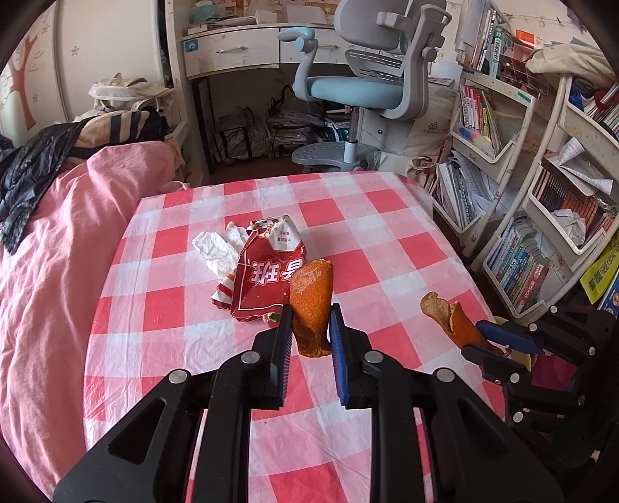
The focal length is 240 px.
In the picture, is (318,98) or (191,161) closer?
(318,98)

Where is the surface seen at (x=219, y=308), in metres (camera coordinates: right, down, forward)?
(-0.095, 0.061, 0.237)

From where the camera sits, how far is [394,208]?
35.7 cm

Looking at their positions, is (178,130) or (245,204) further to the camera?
(178,130)

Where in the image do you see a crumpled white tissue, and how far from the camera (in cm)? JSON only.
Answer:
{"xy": [216, 247], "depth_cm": 28.6}

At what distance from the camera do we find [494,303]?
69.7 cm

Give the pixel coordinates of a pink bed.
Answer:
[58,240]

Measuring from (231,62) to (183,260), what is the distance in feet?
3.070

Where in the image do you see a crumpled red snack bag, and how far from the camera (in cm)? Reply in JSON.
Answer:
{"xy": [266, 271], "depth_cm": 25.9}

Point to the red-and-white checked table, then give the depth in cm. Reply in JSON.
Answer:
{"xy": [161, 309], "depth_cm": 23.3}

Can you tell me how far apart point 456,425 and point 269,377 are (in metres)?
0.063

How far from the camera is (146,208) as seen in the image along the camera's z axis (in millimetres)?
346

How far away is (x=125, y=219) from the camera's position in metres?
0.334

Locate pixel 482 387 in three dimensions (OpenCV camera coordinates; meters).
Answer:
(0.185, 0.144, 0.171)

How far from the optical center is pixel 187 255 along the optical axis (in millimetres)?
288

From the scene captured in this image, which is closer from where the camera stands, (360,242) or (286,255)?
(286,255)

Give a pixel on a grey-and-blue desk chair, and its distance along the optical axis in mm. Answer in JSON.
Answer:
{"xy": [371, 77], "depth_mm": 543}

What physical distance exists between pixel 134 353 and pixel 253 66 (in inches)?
42.23

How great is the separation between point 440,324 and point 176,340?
0.801ft

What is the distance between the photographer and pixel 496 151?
1.768 feet

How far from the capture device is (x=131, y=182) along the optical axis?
0.374m

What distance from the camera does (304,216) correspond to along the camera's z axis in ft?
1.119
